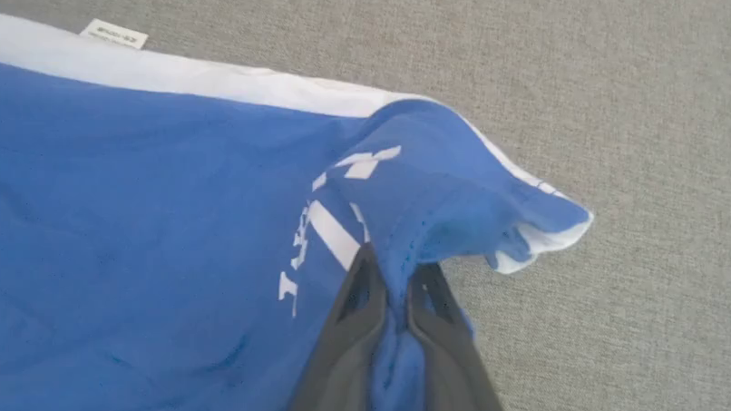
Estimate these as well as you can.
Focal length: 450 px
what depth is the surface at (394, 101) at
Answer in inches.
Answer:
Approx. 7.5 in.
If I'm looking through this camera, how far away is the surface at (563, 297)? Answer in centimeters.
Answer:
Approx. 18.3 cm.
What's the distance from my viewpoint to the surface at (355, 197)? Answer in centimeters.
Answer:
Approx. 11.3 cm.
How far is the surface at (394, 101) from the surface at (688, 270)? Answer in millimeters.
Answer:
Approx. 147 mm.
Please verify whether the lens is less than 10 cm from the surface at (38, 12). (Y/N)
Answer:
N.
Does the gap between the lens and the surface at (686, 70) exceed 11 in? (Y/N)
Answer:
N.
